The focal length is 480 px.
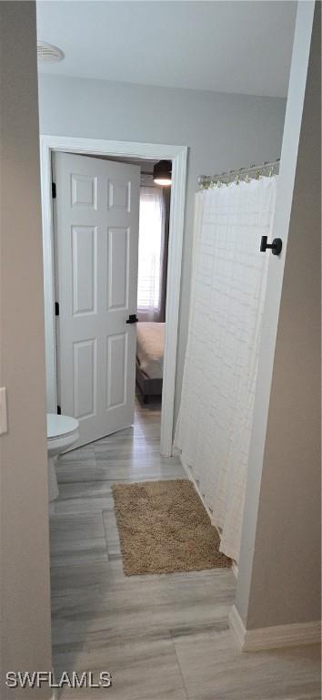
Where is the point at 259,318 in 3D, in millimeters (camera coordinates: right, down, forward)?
(439, -140, 2119)

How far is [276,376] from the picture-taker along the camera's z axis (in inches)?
66.6

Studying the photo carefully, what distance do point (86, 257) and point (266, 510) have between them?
2.17m

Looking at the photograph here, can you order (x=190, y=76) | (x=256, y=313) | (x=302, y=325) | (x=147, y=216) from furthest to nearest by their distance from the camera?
1. (x=147, y=216)
2. (x=190, y=76)
3. (x=256, y=313)
4. (x=302, y=325)

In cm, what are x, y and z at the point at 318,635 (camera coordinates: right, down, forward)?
(66, 119, 199)

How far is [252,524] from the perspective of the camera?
188 cm

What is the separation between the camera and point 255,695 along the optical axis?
5.72ft

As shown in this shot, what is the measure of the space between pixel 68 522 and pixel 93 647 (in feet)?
2.83

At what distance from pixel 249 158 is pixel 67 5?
1.58m

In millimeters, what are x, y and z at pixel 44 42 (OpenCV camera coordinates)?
(-574, -1506, 2336)

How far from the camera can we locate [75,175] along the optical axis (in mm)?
3158

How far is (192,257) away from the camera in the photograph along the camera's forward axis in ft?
10.6

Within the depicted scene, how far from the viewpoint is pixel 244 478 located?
7.41 feet

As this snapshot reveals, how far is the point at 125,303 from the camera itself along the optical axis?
3.72 metres

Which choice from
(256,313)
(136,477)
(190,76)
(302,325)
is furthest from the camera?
(136,477)

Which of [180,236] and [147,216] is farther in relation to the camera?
[147,216]

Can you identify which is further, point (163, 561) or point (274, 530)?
point (163, 561)

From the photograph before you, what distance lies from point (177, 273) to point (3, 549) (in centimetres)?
221

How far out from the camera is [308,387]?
1720 mm

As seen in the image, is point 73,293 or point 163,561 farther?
point 73,293

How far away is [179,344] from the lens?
337 cm

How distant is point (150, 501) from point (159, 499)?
7 cm

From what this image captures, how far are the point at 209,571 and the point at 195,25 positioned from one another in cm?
256
